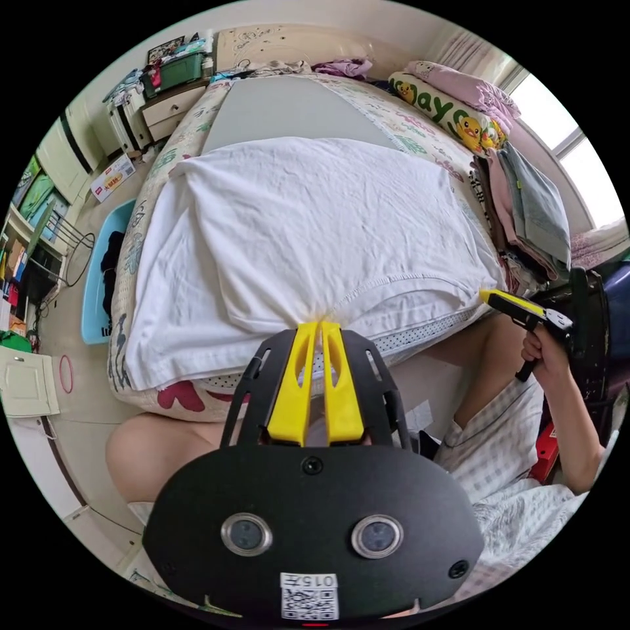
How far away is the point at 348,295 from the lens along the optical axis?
0.20 meters

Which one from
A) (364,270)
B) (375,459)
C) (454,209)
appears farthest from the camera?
(454,209)

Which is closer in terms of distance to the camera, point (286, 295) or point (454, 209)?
point (286, 295)

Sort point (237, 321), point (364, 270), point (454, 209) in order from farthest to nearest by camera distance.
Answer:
point (454, 209) > point (364, 270) > point (237, 321)

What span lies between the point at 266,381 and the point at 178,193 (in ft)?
1.13

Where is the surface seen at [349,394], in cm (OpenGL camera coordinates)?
(1.4, -3.1, -7.5)

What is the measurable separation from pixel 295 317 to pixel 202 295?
0.346 feet

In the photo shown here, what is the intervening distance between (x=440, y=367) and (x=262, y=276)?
946mm

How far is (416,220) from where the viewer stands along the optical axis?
247mm

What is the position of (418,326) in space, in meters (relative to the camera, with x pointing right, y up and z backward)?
(0.137, -0.007, -0.227)

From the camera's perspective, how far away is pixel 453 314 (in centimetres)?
25.2

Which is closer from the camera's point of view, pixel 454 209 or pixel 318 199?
pixel 318 199

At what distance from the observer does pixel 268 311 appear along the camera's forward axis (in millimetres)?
178

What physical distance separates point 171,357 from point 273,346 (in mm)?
139

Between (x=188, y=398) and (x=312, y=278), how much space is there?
200 millimetres

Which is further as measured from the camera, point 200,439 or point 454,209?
point 454,209

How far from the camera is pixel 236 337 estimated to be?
17.1cm

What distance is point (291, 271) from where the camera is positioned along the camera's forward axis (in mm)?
192

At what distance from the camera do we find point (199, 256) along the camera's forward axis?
184mm

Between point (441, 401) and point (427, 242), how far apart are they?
0.93m

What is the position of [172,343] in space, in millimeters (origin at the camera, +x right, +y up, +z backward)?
(-151, -23, -157)

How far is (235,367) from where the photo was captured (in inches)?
6.76

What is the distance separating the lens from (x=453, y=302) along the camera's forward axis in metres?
0.24
